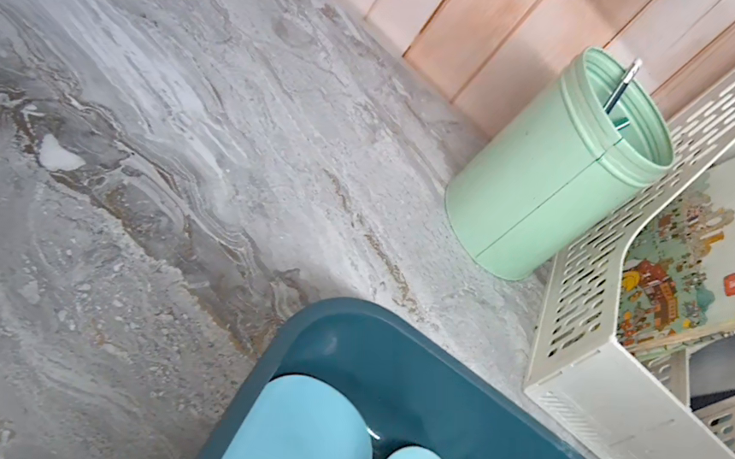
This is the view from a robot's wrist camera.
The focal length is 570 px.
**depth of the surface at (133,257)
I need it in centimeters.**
It's 32.1 cm away.

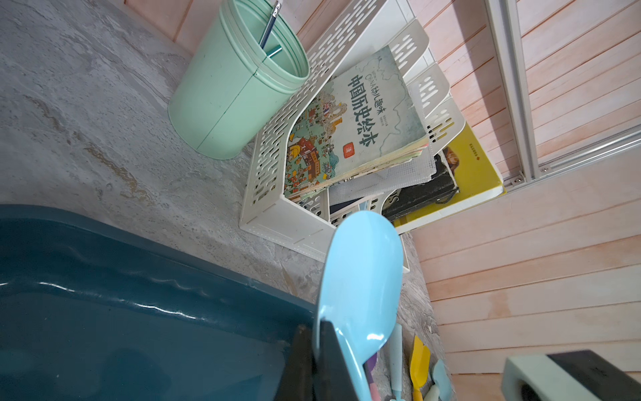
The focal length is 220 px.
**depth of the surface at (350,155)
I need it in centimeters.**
It's 27.4 cm away.

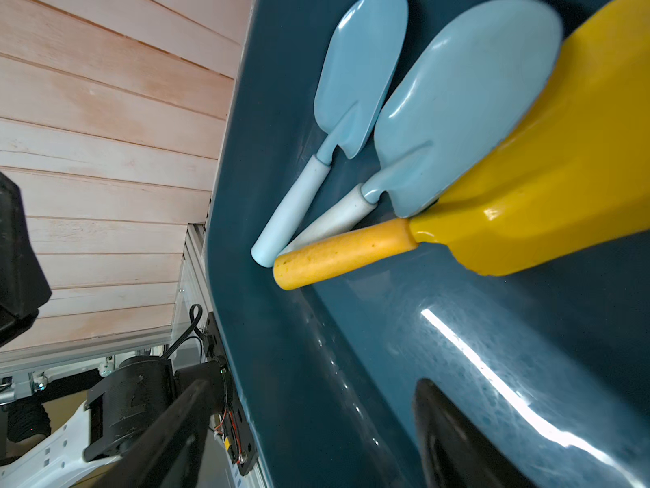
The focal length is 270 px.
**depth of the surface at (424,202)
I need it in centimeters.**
It's 14.0 cm away.

